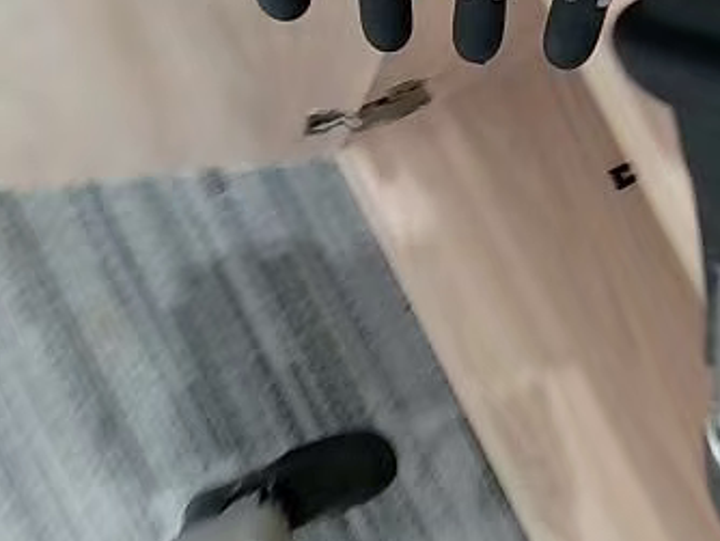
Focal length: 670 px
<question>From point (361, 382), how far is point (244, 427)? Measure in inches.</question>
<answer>4.2 inches.</answer>
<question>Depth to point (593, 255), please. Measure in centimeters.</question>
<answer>59.4 centimeters.</answer>
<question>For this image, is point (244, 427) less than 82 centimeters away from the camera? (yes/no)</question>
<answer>Yes.</answer>
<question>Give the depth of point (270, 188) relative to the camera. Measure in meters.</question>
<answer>0.634 meters.</answer>
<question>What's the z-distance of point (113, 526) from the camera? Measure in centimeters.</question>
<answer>59.8 centimeters.</answer>
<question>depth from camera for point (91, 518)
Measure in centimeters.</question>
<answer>59.6 centimeters.</answer>
